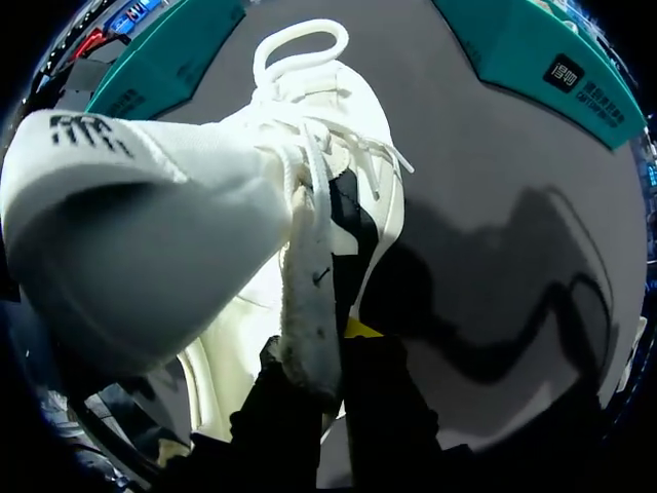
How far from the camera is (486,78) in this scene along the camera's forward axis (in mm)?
156

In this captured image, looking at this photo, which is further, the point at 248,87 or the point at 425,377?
the point at 248,87

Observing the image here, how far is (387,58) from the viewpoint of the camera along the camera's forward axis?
18.8cm

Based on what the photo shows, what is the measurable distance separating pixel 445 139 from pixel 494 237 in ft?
0.33

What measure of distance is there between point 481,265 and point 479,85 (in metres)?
0.21

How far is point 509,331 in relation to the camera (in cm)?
13.7

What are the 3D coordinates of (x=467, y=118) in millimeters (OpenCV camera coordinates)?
(135, -119, 165)

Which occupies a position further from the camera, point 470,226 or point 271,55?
point 271,55

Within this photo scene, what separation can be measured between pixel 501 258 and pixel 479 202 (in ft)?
0.17

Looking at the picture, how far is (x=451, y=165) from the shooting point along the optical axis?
0.540ft

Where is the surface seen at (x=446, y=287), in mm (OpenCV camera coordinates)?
(90, 40, 155)

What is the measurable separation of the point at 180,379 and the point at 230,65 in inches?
18.40

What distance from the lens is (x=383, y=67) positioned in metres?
0.19

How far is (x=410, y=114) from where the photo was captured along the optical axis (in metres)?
0.18

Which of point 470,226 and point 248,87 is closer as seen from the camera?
point 470,226

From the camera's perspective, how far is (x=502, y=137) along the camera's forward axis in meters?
0.16

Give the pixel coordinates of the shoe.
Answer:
(257, 204)

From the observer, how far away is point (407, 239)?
165mm
